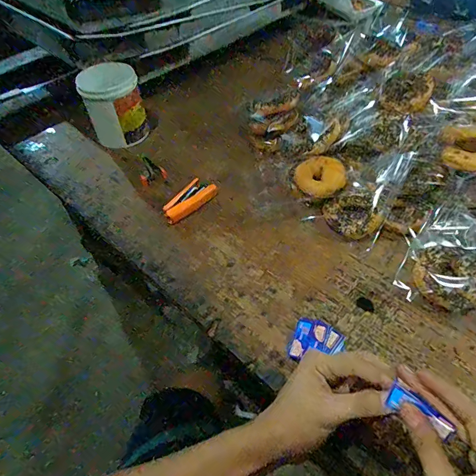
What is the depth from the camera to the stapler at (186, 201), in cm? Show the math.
Opposite edges: (168, 223), (213, 183)
Actual size parallel to the image plane ≈ 10.2 cm
Apparent size = √((213 - 168)² + (223 - 183)²) = 60 px
Focal length ≈ 370 px
Depth = focal length · actual size / apparent size = 370 · 10.2 / 60 = 62.9 cm
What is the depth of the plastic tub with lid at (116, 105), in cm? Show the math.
Opposite edges: (100, 63), (128, 147)
Actual size parallel to the image plane ≈ 17.8 cm
Apparent size = √((128 - 100)² + (147 - 63)²) = 89 px
Depth = focal length · actual size / apparent size = 370 · 17.8 / 89 = 74.0 cm
